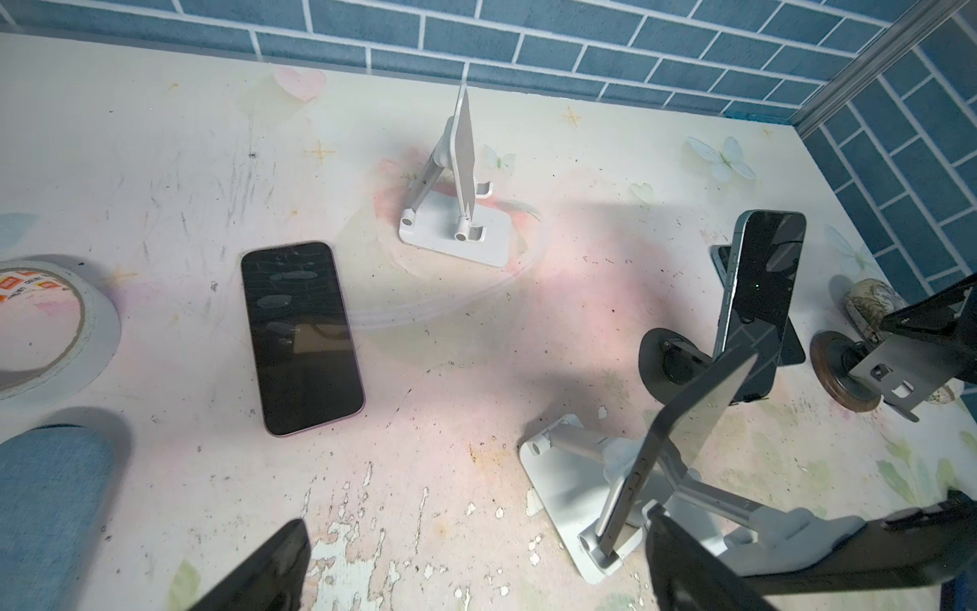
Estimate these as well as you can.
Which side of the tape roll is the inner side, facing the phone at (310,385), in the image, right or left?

right

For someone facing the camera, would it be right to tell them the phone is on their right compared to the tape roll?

no

